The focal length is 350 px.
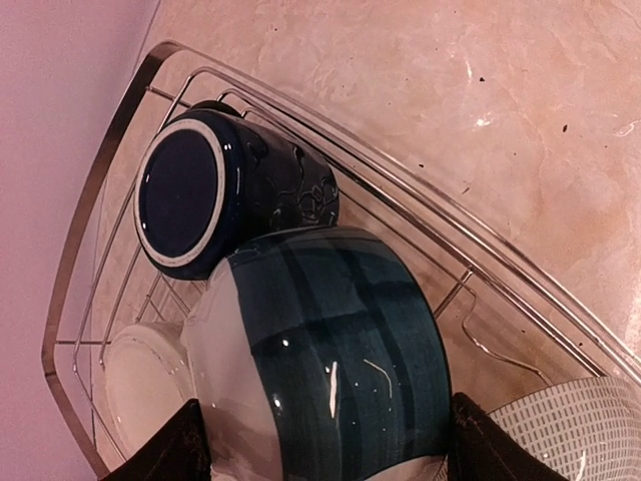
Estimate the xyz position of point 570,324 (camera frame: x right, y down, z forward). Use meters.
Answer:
(0.146, 0.049, 0.169)

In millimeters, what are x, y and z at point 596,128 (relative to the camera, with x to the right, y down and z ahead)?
(168, -69, 163)

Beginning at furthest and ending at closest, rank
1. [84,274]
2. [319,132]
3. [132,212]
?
[84,274] > [132,212] > [319,132]

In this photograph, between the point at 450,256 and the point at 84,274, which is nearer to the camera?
the point at 450,256

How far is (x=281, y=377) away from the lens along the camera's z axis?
0.243 ft

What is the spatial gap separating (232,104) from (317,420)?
28.2 centimetres

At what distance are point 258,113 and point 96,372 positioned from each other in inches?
15.59

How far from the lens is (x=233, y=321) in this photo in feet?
0.273

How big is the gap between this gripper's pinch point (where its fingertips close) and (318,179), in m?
0.123

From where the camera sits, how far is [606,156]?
161mm

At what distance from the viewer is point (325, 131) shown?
248 mm

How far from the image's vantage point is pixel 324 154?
9.73 inches

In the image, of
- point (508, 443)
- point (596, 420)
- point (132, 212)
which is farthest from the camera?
point (132, 212)

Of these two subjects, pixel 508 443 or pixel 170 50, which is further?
pixel 170 50

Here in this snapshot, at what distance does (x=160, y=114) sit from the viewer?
0.340 metres

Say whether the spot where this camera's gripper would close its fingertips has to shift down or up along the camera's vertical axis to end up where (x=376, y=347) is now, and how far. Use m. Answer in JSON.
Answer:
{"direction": "up", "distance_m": 0.026}

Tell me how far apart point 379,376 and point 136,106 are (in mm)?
210

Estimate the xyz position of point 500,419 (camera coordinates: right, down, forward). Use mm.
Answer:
(64, 64, 105)

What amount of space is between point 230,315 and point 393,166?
169 mm

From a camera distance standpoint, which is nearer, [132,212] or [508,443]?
[508,443]

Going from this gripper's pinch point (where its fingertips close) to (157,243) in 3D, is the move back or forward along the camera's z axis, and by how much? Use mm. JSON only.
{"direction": "forward", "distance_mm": 66}

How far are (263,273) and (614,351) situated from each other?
0.686ft

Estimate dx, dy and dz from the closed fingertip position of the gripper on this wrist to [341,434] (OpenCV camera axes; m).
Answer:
(0.003, -0.008, -0.023)

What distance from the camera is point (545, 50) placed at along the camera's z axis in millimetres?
177

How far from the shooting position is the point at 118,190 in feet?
1.209

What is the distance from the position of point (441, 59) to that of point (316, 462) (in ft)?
0.781

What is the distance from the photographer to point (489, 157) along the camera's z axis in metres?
0.196
